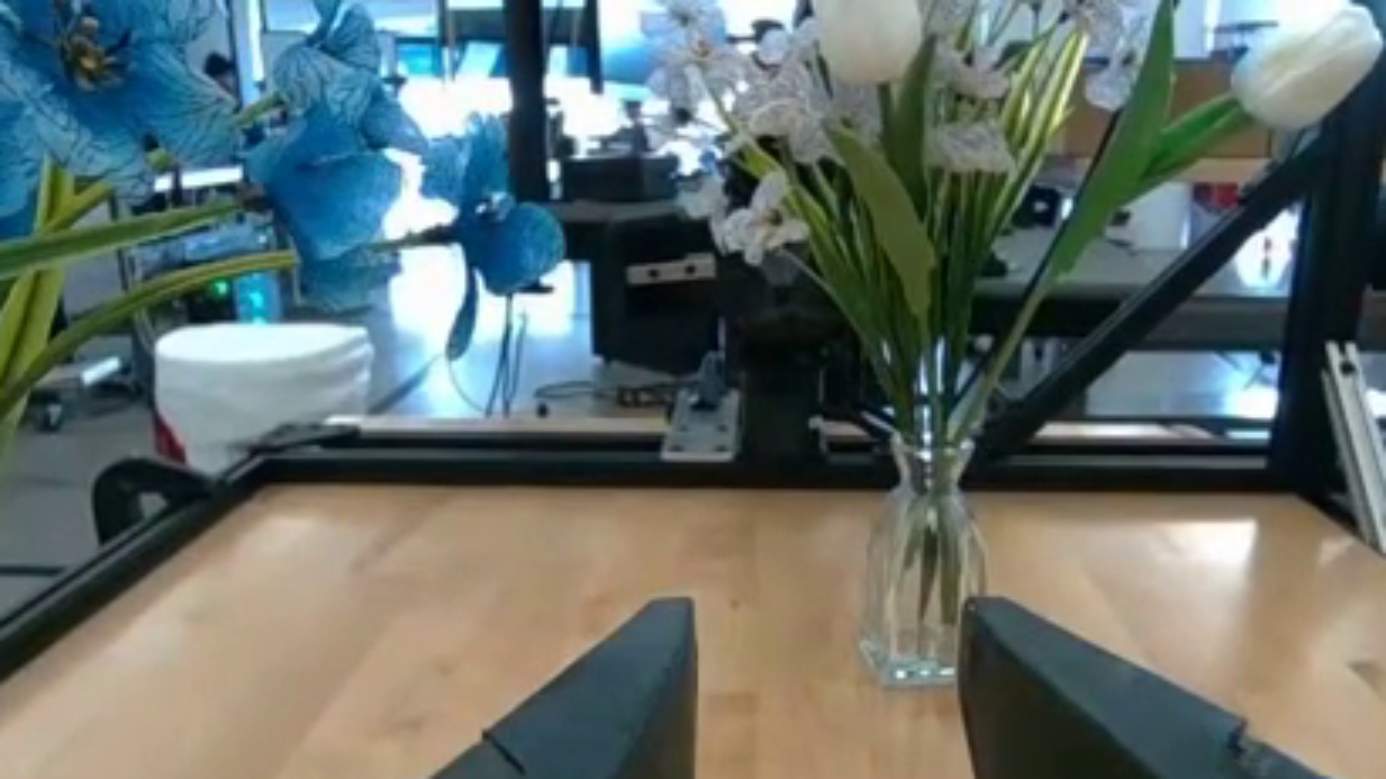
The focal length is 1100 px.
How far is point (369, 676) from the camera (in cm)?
51.1
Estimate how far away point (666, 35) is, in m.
0.413
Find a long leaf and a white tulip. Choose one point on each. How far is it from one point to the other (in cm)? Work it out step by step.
Long leaf: pixel (902, 234), depth ≈ 41.1 cm
White tulip: pixel (1300, 75), depth ≈ 35.6 cm
Difference across the image ≈ 12.9 cm
Depth difference = 41.1 − 35.6 = 5.5 cm
Total distance = √(difference across the image² + depth difference²) = √(12.9² + 5.5²) = 14.0 cm
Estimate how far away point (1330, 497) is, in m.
0.746
